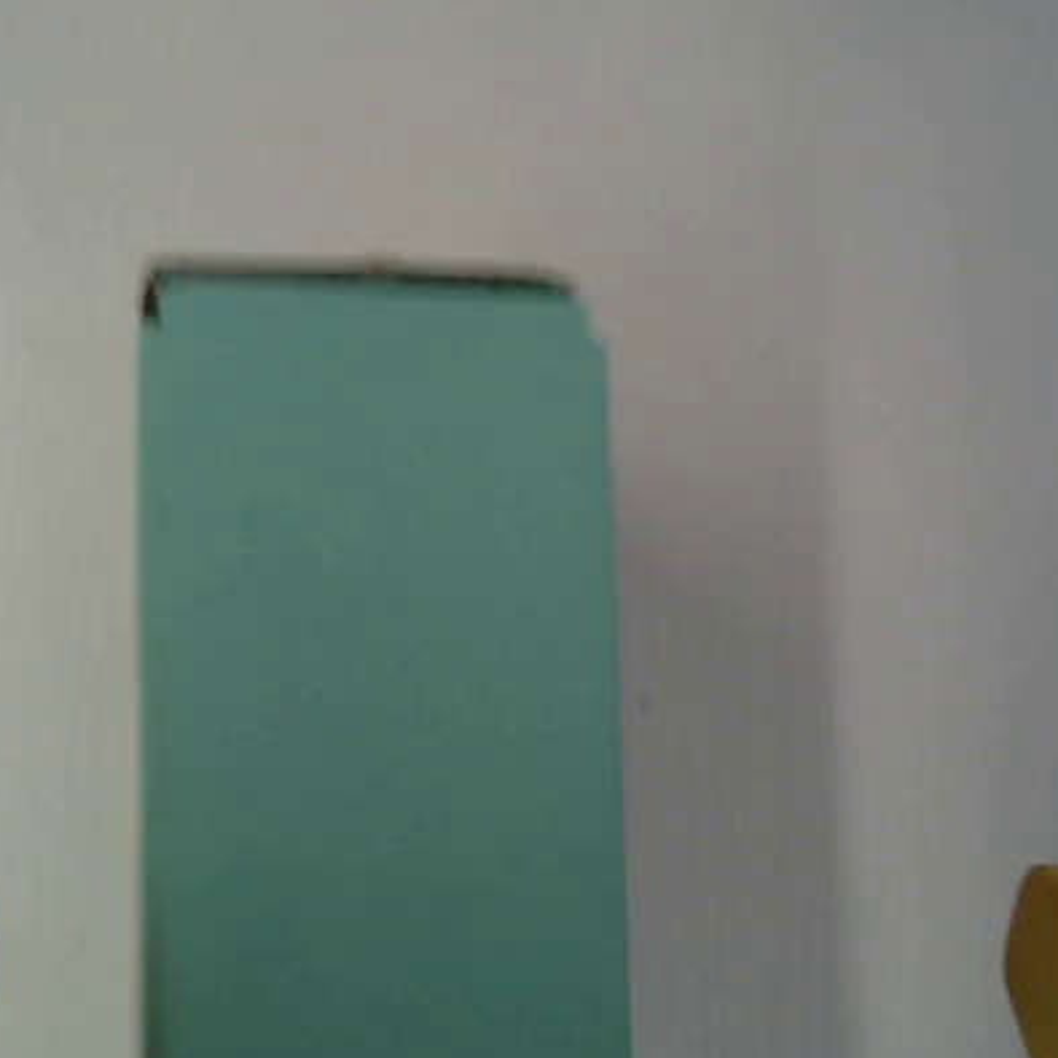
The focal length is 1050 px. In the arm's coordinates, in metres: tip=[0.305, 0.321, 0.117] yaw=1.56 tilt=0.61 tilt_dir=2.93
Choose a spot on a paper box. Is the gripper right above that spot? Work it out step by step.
Paper box: at (385, 726)
Spot straight below the gripper: (509, 908)
Error right in the picture ≈ -0.012 m
Error up in the picture ≈ 0.017 m
Picture right, in the arm's axes = (cos(yaw), sin(yaw)) = (cos(1.56), sin(1.56)) = (0.011, 1.000)
Picture up, in the arm's axes = (-sin(yaw), cos(yaw)) = (-1.000, 0.011)
Move = error right × picture right + error up × picture up = -0.012 × (0.011, 1.000) + 0.017 × (-1.000, 0.011) = (-0.017, -0.012) m
Target = tip + move = (0.305, 0.321) + (-0.017, -0.012) = (0.288, 0.309) m
Length of the move = √((-0.017)² + (-0.012)²) = 0.021 m
Lined up (within 0.02 m)? 0.021 ≥ 0.02, so no
